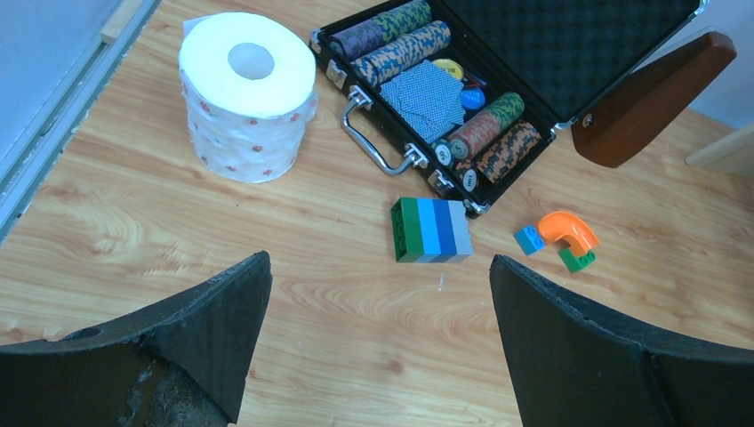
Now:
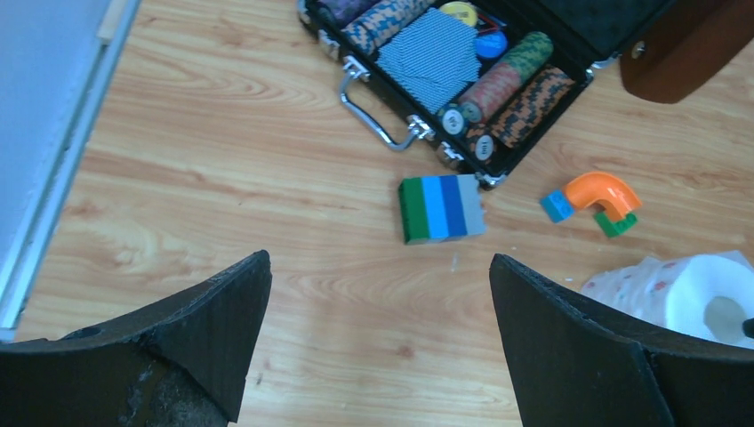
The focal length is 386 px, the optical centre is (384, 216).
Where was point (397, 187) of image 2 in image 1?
[390, 207]
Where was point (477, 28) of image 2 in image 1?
[463, 82]
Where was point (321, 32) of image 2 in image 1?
[331, 61]
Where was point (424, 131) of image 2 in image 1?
[420, 158]
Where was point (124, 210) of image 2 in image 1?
[111, 197]
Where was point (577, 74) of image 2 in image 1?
[543, 131]
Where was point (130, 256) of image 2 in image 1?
[110, 245]
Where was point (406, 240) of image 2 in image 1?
[398, 257]
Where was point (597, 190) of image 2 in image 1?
[564, 227]
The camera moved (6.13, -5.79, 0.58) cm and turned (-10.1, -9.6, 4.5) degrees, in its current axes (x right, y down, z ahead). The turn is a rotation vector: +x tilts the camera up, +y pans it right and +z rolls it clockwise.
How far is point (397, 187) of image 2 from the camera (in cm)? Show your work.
Same point in image 1: (390, 207)
Lens distortion: small
Without the rotation = (390, 207) rotated by (10.1, 9.6, -4.5) degrees = (453, 134)
Shift in x = 453 - 397 = 56 px
Pixels from centre = 453 - 384 = 69 px
Depth = (focal length · move right - pixels from centre · move ahead) / shift = (386 · 6.13 - 69 · 0.58) / 56 = (2366.18 - 40.02) / 56 = 2326.16 / 56 = 41.5 cm
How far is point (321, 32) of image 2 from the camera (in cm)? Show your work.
Same point in image 1: (331, 61)
Lens distortion: small
Without the rotation = (331, 61) rotated by (10.1, 9.6, -4.5) degrees = (378, -20)
Shift in x = 378 - 321 = 57 px
Pixels from centre = 378 - 384 = -6 px
Depth = (focal length · move right - pixels from centre · move ahead) / shift = (386 · 6.13 - (-6) · 0.58) / 57 = (2366.18 - (-3.48)) / 57 = 2369.66 / 57 = 41.6 cm
